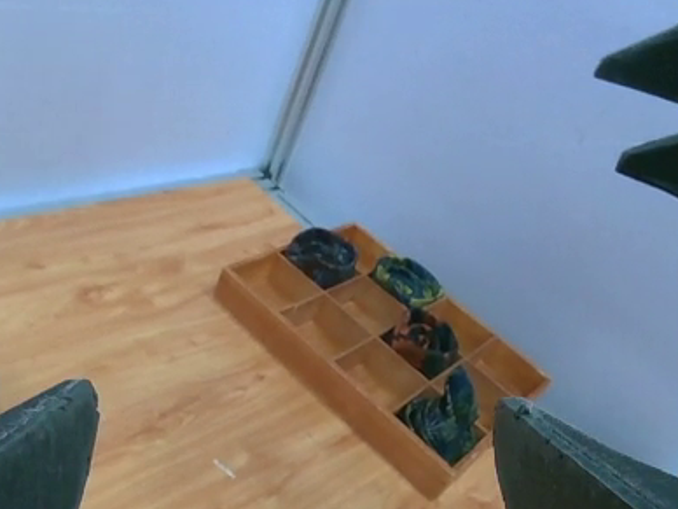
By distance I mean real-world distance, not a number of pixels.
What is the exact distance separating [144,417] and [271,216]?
1.449 ft

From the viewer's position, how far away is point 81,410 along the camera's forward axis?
0.134 metres

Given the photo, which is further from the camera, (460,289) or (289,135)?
(289,135)

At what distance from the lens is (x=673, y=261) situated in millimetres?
792

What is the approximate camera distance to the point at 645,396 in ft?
2.748

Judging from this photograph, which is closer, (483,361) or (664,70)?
(664,70)

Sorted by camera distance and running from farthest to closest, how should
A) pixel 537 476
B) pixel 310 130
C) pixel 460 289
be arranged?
pixel 310 130
pixel 460 289
pixel 537 476

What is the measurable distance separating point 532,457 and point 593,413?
834mm

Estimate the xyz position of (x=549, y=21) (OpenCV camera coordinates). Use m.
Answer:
(0.242, -0.267, 0.831)

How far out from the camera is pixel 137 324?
2.395 feet

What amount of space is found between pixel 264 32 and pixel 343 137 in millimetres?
192

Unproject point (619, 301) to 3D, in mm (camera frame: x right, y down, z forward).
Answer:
(336, 58, 837)

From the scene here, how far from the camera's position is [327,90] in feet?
3.474

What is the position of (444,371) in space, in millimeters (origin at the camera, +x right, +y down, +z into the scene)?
(119, 133, 772)

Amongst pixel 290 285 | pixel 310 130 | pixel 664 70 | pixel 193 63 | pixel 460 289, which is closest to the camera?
pixel 664 70

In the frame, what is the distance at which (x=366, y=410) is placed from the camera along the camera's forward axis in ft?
2.329

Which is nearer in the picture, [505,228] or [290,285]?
[290,285]

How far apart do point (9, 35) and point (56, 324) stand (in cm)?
29.9

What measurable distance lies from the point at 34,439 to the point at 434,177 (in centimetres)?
88.8

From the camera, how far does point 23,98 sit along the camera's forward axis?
75.3 centimetres

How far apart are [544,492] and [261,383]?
63.3 centimetres

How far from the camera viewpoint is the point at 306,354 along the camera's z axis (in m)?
0.743

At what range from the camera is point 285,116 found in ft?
3.607
